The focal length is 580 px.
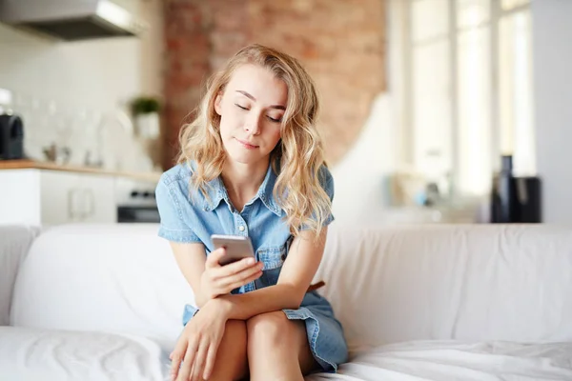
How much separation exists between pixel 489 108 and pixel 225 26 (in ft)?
6.98

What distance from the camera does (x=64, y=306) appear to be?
1.78 m

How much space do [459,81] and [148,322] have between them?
3651 millimetres

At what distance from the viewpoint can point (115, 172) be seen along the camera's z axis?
2.90 meters

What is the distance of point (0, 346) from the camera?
138 cm

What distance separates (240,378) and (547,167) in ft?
6.51

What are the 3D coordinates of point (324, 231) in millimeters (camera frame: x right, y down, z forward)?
(91, 98, 1380)

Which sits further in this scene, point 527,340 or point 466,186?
point 466,186

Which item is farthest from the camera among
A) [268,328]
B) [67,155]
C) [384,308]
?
[67,155]

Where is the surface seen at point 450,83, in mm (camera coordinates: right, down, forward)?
(1327, -865, 4699)

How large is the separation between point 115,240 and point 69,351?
51cm

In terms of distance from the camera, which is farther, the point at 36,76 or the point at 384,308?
the point at 36,76

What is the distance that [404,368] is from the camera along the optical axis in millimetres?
1269

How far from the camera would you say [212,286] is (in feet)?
3.81

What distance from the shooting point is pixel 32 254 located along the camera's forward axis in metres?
1.86

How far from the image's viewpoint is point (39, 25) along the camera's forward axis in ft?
10.1

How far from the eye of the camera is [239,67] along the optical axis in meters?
1.35

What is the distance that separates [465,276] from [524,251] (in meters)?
0.18

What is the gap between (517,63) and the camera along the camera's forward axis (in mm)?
4195

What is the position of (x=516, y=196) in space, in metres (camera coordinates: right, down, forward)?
(1.07, 0.03, 2.72)

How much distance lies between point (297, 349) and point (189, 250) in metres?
0.34

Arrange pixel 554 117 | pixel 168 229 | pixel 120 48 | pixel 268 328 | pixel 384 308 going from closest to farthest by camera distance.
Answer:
1. pixel 268 328
2. pixel 168 229
3. pixel 384 308
4. pixel 554 117
5. pixel 120 48
